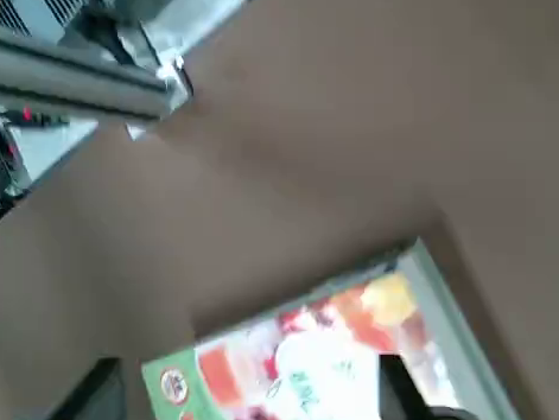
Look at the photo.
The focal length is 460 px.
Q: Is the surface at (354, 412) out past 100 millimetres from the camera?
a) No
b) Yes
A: b
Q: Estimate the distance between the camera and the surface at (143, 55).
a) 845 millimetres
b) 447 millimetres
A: b
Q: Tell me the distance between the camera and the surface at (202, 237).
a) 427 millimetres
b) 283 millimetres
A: a
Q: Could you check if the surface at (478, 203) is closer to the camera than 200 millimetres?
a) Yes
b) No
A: b
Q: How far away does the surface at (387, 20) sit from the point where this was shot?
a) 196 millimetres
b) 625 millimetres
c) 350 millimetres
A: c
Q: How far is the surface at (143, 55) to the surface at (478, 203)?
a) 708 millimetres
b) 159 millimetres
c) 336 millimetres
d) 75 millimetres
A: c
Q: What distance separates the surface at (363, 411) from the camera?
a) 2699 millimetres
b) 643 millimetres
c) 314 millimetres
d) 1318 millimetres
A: c
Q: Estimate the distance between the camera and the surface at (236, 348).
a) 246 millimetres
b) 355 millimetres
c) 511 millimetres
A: b
